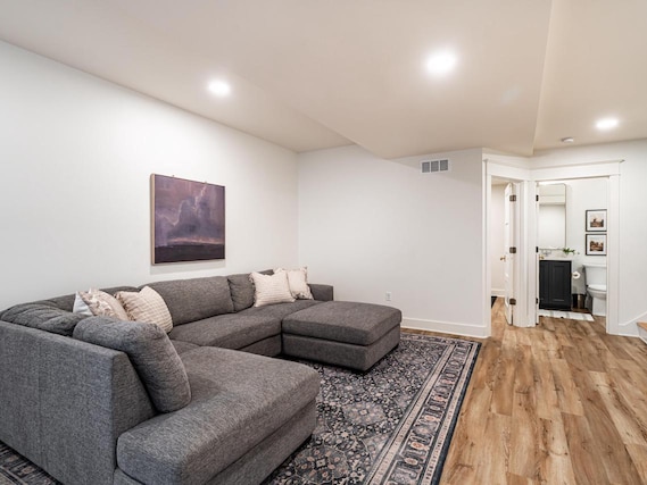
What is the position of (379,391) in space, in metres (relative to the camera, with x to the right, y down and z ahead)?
(0.44, 1.16, 2.62)

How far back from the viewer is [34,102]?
99.3 inches

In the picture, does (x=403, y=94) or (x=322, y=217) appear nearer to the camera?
(x=403, y=94)

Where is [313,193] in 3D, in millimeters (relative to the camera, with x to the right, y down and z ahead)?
(-147, -746, 5178)

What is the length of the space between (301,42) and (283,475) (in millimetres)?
2293

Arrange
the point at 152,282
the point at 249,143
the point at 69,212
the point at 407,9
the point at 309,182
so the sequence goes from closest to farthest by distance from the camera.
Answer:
the point at 407,9, the point at 69,212, the point at 152,282, the point at 249,143, the point at 309,182

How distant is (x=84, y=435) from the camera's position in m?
1.47

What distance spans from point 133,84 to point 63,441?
2.72 metres

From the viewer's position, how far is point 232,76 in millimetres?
2797

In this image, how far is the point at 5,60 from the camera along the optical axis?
2385 millimetres

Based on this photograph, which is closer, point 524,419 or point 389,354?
point 524,419

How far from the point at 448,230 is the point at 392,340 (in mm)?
1640

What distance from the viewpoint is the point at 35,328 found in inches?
72.7

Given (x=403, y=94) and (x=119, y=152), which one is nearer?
(x=403, y=94)

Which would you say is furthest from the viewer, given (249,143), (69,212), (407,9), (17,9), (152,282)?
(249,143)

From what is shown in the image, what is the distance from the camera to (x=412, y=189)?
443 cm

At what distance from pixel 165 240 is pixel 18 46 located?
5.70 ft

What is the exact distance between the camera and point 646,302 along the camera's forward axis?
157 inches

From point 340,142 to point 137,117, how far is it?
2493mm

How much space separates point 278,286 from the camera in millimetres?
3993

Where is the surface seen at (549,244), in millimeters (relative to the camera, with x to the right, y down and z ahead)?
(4043, 40, 5889)

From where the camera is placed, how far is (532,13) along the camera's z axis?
1.59 meters

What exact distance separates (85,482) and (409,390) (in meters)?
2.05
